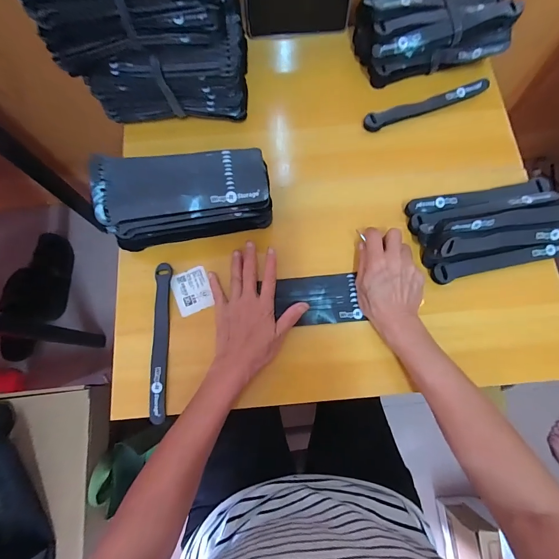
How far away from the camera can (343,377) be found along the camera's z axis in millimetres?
438

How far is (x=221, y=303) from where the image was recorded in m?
0.424

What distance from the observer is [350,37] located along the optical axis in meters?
0.559

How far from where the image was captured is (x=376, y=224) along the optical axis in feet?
1.567

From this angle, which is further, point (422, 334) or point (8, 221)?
point (8, 221)

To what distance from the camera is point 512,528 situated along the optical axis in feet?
0.922

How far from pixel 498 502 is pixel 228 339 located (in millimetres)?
301

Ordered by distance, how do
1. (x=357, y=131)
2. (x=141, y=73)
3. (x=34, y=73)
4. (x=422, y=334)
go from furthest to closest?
1. (x=34, y=73)
2. (x=357, y=131)
3. (x=141, y=73)
4. (x=422, y=334)

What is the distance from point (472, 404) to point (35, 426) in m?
0.641

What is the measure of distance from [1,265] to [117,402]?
0.796 m

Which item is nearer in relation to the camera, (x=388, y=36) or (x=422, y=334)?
(x=422, y=334)

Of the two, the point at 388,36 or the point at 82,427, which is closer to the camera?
the point at 388,36

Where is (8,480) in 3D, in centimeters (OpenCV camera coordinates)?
(-42.3, 31.4, 51.3)

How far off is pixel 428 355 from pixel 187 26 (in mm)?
466

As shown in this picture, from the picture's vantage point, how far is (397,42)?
0.476m

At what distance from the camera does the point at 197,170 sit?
397 mm

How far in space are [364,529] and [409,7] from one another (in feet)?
2.120

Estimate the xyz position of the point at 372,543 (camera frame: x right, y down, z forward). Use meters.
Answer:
(0.081, 0.229, 0.285)

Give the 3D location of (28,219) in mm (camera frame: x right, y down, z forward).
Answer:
(-778, -186, 1018)

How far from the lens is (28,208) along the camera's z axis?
1014mm

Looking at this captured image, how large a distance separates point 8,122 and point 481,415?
925 mm

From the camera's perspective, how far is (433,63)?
0.515m

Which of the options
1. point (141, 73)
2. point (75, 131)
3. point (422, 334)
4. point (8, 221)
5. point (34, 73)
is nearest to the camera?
point (422, 334)
